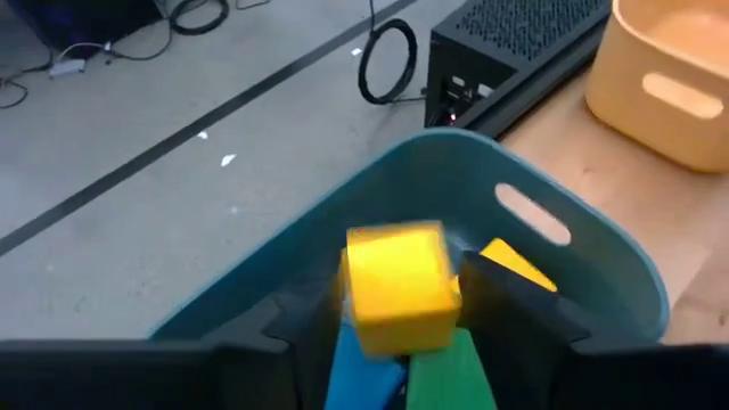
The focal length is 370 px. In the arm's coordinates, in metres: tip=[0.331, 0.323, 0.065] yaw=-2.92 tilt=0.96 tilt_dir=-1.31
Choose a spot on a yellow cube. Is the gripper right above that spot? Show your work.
Yellow cube: pixel (406, 302)
Spot straight below the gripper: (401, 273)
Gap right in the picture ≈ 0.000 m
Gap up in the picture ≈ -0.012 m
Picture right, in the arm's axes = (cos(yaw), sin(yaw)) = (cos(-2.92), sin(-2.92)) = (-0.976, -0.220)
Picture up, in the arm's axes = (-sin(yaw), cos(yaw)) = (0.220, -0.976)
Move = gap right · picture right + gap up · picture up = 0.000 · (-0.976, -0.220) + (-0.012) · (0.220, -0.976) = (-0.003, 0.012) m
New position = tip + move = (0.331, 0.323) + (-0.003, 0.012) = (0.328, 0.335) m
Length of the move = √((-0.003)² + 0.012²) = 0.012 m
Lined up (within 0.02 m)? 0.012 < 0.02, so yes
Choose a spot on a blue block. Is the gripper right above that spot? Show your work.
Blue block: pixel (366, 379)
Spot straight below the gripper: (401, 273)
Gap right in the picture ≈ -0.013 m
Gap up in the picture ≈ -0.024 m
Picture right, in the arm's axes = (cos(yaw), sin(yaw)) = (cos(-2.92), sin(-2.92)) = (-0.976, -0.220)
Picture up, in the arm's axes = (-sin(yaw), cos(yaw)) = (0.220, -0.976)
Move = gap right · picture right + gap up · picture up = -0.013 · (-0.976, -0.220) + (-0.024) · (0.220, -0.976) = (0.007, 0.026) m
New position = tip + move = (0.331, 0.323) + (0.007, 0.026) = (0.338, 0.349) m
Length of the move = √(0.007² + 0.026²) = 0.027 m
Lined up (within 0.02 m)? 0.027 ≥ 0.02, so no
